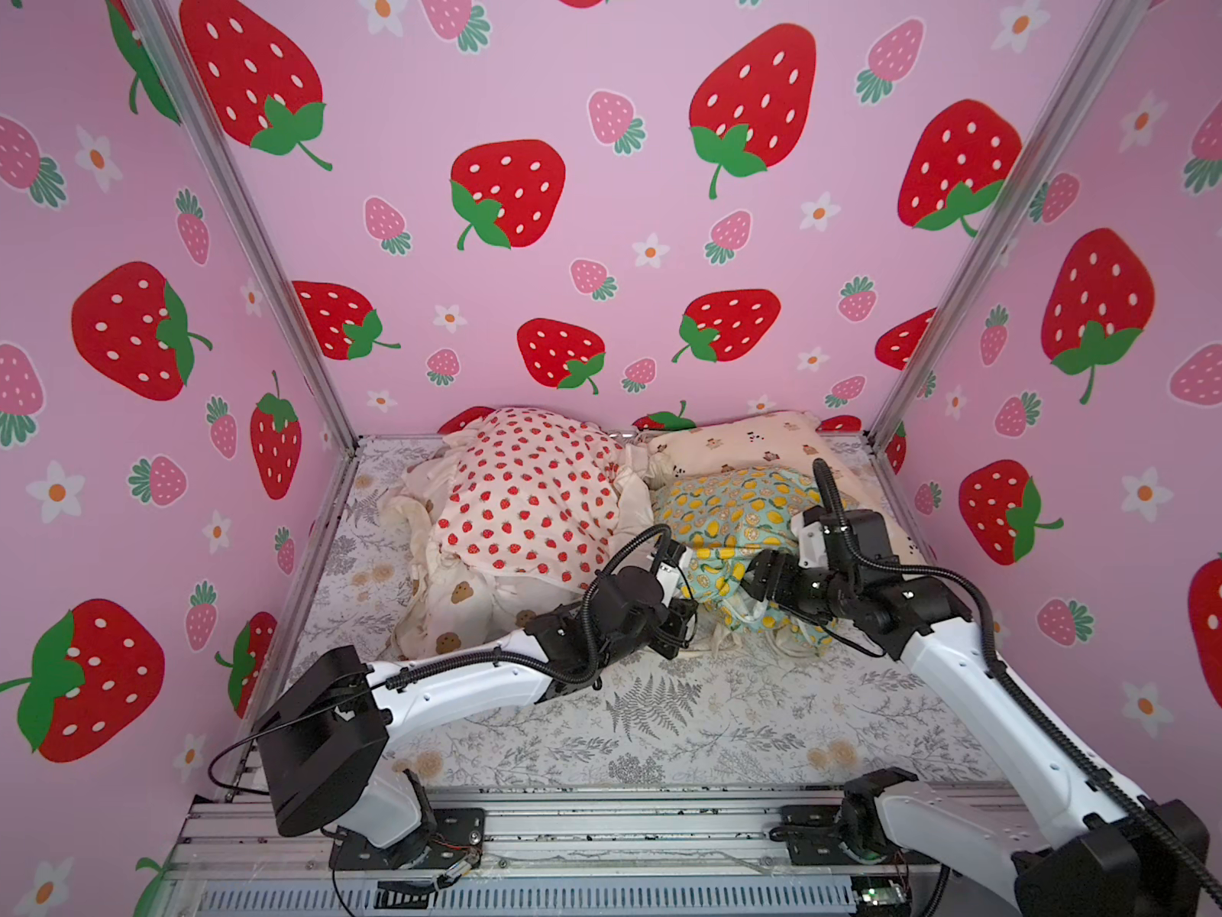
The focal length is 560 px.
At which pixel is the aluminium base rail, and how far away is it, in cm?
(547, 853), 75.0 cm
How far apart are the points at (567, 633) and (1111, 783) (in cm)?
45.9
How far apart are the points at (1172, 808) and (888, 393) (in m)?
0.94
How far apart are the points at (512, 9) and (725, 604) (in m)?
0.83
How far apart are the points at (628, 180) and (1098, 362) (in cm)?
69.8
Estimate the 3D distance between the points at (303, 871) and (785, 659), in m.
0.76
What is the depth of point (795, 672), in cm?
90.5
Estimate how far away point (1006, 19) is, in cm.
71.8
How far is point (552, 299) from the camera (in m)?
1.04
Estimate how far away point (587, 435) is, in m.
1.08
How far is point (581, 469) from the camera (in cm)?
98.8
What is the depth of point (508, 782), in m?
0.81
